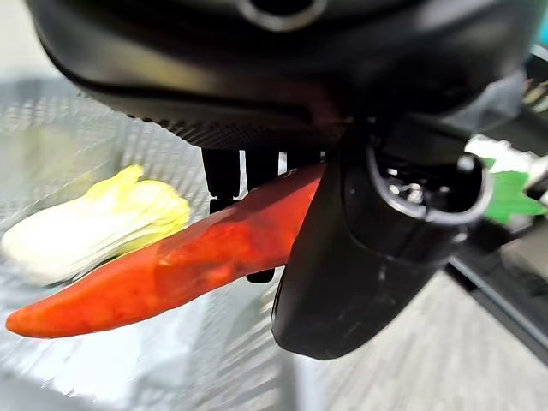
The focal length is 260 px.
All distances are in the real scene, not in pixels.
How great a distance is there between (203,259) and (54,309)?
0.082m

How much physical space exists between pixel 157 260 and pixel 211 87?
0.089m

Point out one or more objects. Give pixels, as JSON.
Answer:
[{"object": "well-lit carrot", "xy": [171, 265]}]

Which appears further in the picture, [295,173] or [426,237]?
[295,173]

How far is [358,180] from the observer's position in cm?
6.1

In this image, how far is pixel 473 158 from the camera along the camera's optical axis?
64 millimetres

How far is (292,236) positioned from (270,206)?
1.6 cm

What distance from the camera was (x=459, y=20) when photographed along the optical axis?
4.0 centimetres

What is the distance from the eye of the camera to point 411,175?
6.4 centimetres

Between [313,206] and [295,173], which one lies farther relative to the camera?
[295,173]

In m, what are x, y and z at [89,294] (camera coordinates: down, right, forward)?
(0.036, -0.094, 0.123)

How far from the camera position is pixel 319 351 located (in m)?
0.099

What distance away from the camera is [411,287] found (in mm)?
69

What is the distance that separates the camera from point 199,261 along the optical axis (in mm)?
114

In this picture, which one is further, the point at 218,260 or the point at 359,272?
the point at 218,260

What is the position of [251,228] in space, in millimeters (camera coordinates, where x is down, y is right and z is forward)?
(5, -15, 113)

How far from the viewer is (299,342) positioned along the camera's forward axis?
10.1 centimetres

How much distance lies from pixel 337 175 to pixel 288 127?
1.8 cm
